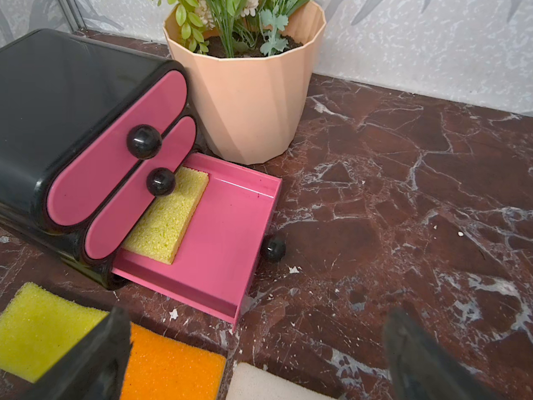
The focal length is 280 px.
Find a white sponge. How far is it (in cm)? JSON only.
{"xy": [274, 388], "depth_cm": 24.6}
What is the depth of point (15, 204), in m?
0.205
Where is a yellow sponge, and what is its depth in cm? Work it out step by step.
Location: (165, 216)
Edges: (146, 256), (186, 167)
Span in the image = sqrt((186 - 146)^2 + (256 - 167)^2) = 98 px
Actual span: about 11.8 cm
Depth = focal length * actual span / span in the image = 280 * 11.8 / 98 = 33.7 cm
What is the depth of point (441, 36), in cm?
50.2
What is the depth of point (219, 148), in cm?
41.6
